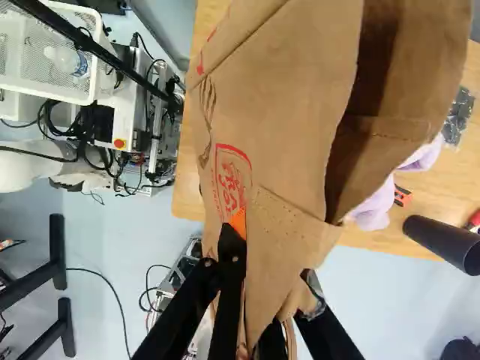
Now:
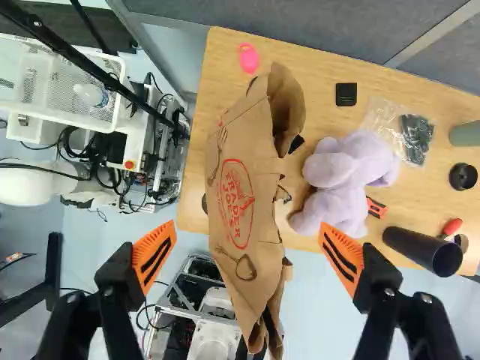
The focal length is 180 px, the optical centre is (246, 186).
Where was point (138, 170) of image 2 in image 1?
[130, 150]
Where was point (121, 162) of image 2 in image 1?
[110, 140]
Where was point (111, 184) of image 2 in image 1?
[103, 165]
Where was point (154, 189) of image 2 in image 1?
[150, 170]
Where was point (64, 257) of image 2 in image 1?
[67, 238]
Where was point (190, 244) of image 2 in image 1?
[192, 226]
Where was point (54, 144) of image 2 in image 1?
[35, 121]
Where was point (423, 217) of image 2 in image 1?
[450, 205]
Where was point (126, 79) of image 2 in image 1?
[104, 38]
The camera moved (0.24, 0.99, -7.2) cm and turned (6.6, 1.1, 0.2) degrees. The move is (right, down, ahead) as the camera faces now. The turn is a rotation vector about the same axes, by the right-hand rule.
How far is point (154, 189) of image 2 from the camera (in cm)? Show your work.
Same point in image 1: (150, 170)
Lens distortion: small
Without the rotation = (150, 170) rotated by (-6.6, -1.1, -0.2) degrees = (146, 191)
Shift in x = 146 - 154 = -8 px, too small to triangulate
Depth: about 82.9 cm
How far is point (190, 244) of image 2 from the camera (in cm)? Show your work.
Same point in image 1: (192, 226)
Lens distortion: small
Without the rotation = (192, 226) rotated by (-6.6, -1.1, -0.2) degrees = (187, 249)
Shift in y = 249 - 244 = 5 px, too small to triangulate
Depth: about 128.5 cm
